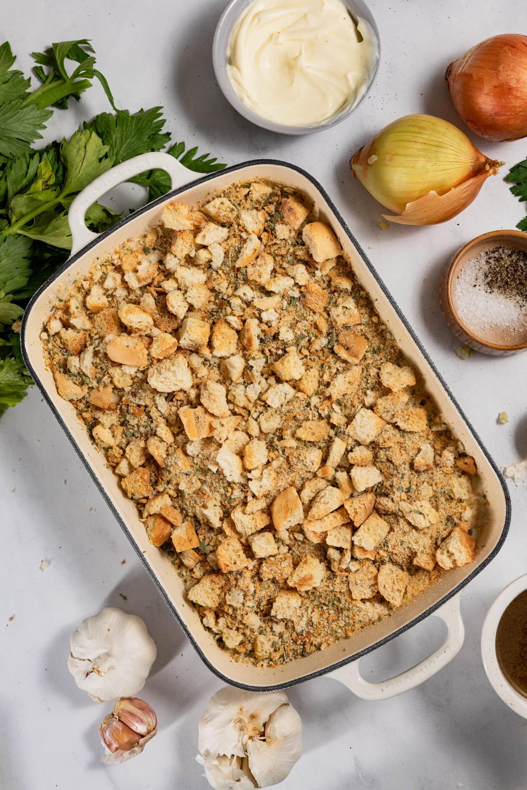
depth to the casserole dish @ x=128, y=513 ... 53.3 centimeters
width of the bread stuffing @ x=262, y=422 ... 20.4 centimeters
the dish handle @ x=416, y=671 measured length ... 8.2 centimeters
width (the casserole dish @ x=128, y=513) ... 22.8 centimeters
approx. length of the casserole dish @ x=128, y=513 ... 39.1 centimeters
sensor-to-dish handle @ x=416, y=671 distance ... 51.2 centimeters
